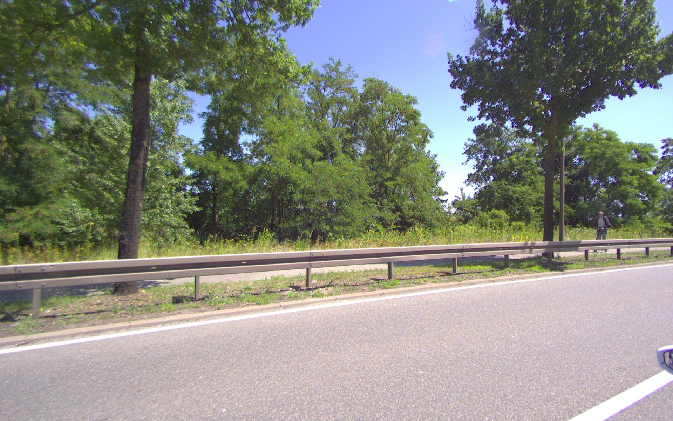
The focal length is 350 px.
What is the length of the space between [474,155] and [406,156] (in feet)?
36.5

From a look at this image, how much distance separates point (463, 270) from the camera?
8.43 m

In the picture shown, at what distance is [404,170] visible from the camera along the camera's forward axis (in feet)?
79.6

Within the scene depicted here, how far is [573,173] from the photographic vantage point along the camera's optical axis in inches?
1338

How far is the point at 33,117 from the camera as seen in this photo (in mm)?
16411

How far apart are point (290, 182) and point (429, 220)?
36.4 ft

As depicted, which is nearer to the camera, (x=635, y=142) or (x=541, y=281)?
(x=541, y=281)

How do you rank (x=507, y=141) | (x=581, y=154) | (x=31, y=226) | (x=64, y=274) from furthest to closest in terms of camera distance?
(x=581, y=154)
(x=507, y=141)
(x=31, y=226)
(x=64, y=274)

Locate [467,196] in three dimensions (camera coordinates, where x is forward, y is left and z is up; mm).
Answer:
(48006, -17862, 2240)

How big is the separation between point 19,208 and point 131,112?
11737mm

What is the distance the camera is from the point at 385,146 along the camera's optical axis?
24.1m

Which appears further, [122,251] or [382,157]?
[382,157]

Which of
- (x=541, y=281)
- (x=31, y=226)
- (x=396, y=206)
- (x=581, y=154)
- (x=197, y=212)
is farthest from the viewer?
(x=581, y=154)

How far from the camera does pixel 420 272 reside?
817 cm

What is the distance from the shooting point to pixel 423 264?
971 centimetres

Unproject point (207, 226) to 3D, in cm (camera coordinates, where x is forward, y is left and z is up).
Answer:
(2049, 783, -77)

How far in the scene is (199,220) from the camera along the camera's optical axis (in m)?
20.4

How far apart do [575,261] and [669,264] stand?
3.55 metres

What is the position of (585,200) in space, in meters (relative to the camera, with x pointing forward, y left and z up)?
(32.77, -23.40, 1.12)

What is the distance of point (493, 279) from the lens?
7776mm

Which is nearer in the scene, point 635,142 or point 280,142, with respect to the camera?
point 280,142

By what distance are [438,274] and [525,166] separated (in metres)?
26.5

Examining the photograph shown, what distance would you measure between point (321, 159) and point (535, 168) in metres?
28.6
